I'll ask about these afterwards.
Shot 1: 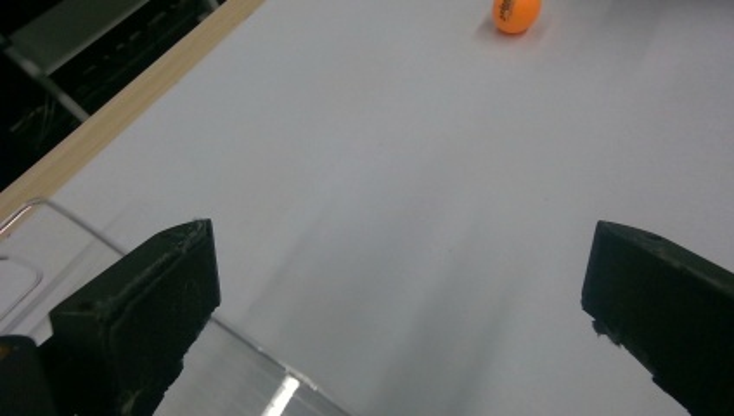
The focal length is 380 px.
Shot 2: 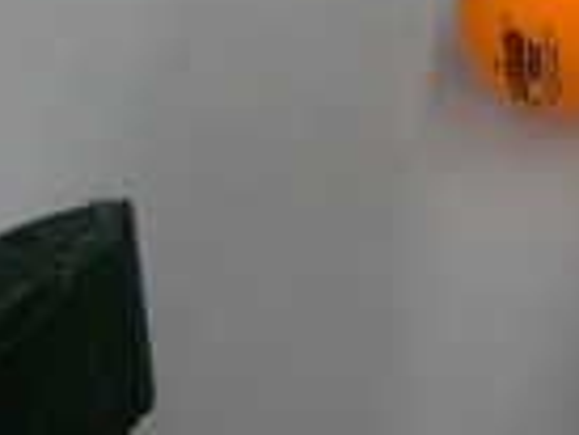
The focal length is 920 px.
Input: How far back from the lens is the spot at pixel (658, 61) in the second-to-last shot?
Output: It's 12 inches away.
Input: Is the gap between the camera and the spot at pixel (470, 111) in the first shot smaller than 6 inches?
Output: nope
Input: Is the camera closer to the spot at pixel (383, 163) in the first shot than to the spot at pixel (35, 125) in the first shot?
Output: yep
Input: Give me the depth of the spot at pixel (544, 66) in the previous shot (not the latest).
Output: Approximately 12 inches.
